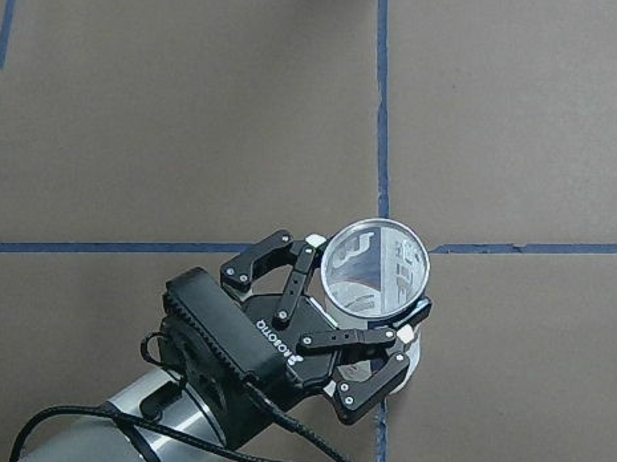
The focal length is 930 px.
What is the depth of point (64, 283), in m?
0.886
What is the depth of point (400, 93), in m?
0.964
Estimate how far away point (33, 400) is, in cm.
84.0
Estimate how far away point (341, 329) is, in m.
0.637
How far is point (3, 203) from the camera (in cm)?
90.4
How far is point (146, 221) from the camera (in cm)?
90.1
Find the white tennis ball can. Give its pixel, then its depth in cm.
(374, 267), 74.5 cm
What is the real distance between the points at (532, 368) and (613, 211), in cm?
18.7
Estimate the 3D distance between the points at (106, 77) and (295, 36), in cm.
20.1
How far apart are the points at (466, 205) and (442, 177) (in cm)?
4.2
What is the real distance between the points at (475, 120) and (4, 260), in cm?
48.5
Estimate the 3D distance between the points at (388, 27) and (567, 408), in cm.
45.5
